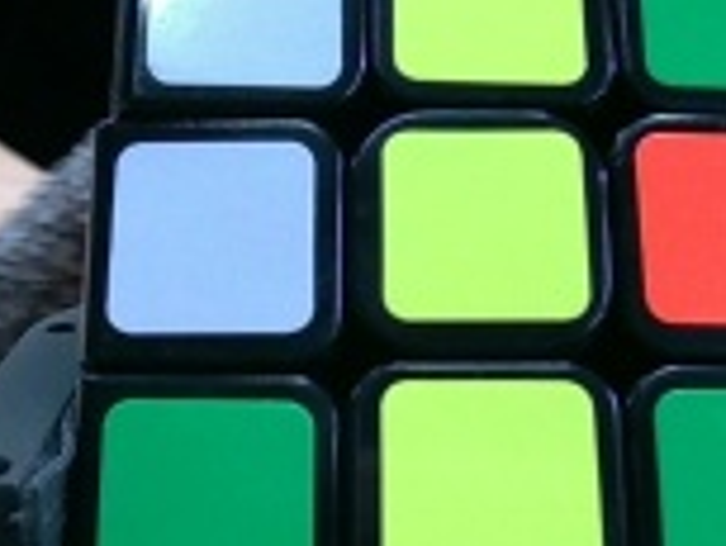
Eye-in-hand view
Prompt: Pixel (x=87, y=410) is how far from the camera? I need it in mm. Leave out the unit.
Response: 80

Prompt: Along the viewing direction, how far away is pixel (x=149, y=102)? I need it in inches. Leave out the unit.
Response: 3.4

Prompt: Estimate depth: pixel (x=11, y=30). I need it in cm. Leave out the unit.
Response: 155.4

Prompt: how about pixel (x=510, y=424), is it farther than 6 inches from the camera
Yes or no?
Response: no

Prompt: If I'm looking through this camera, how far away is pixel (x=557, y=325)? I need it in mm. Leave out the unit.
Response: 81

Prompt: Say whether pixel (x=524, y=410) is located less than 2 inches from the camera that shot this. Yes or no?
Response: no

